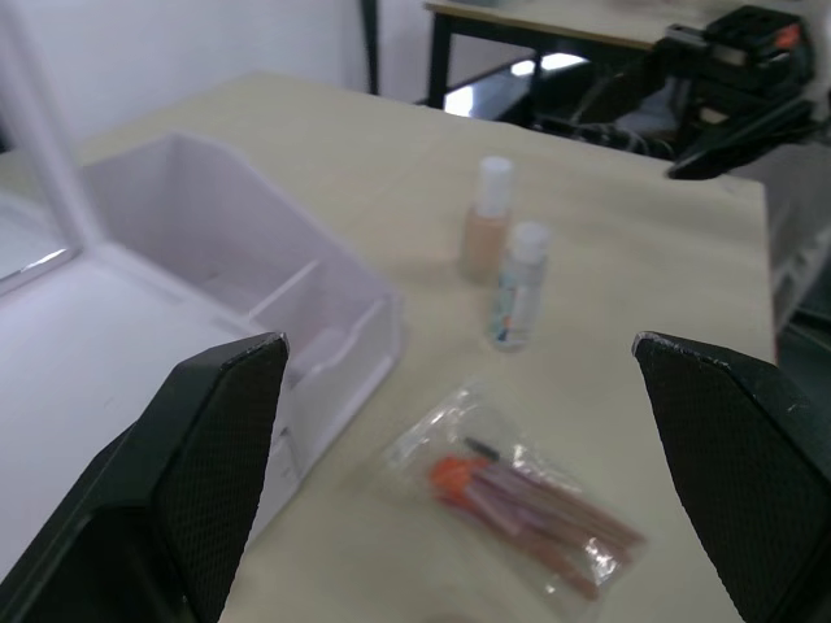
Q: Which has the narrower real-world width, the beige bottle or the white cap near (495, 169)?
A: the white cap
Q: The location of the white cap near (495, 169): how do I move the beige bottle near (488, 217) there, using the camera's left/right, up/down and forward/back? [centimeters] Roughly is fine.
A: right 0 centimetres, up 3 centimetres, back 2 centimetres
